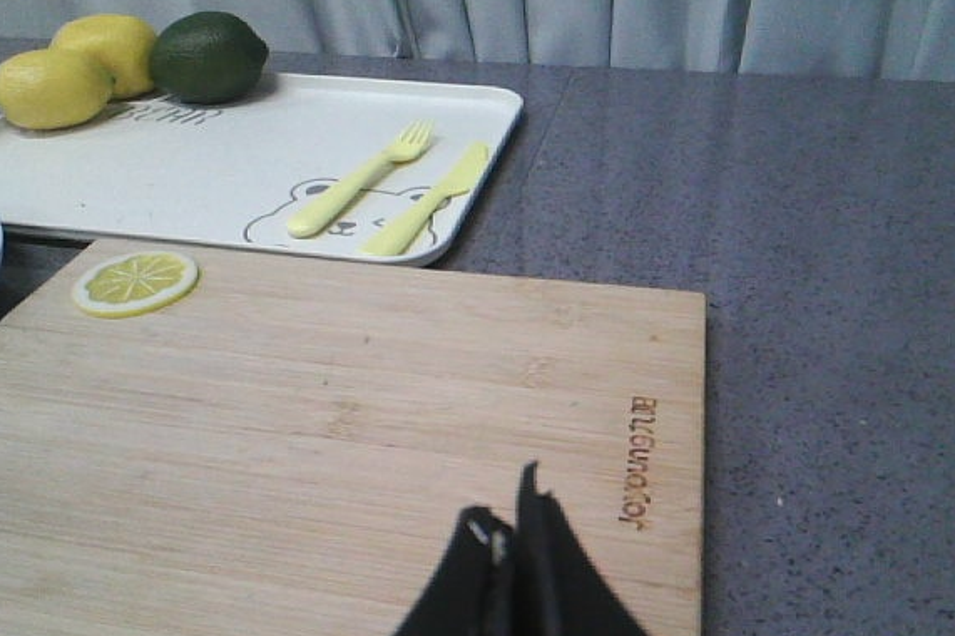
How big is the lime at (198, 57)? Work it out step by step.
Real span ~ 8.4 cm
Opposite edges: (151, 57), (266, 57)
Span in pixels = 266 - 151 = 115 px
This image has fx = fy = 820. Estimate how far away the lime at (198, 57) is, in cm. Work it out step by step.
Depth = focal length * real span / span in pixels = 820 * 8.4 / 115 = 59.9 cm
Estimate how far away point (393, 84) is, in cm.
66.0
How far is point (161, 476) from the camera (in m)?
0.312
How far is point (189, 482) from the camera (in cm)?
30.9
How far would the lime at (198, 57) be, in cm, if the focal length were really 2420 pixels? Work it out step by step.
Depth = focal length * real span / span in pixels = 2420 * 8.4 / 115 = 176.8 cm
